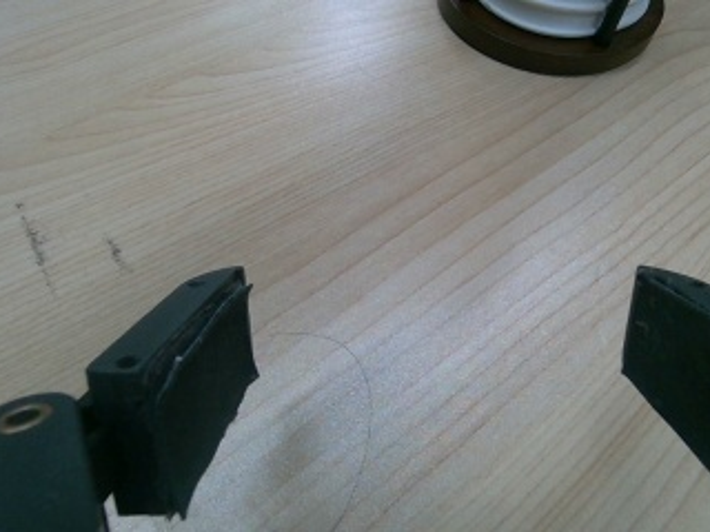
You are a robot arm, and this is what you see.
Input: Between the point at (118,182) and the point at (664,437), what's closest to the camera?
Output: the point at (664,437)
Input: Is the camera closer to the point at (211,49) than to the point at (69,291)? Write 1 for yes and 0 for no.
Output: 0
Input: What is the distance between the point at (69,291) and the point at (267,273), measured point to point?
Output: 0.062 metres
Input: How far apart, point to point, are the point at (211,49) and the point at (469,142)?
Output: 0.121 metres
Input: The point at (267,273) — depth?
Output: 0.159 metres
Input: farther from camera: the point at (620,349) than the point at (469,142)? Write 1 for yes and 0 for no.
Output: 0
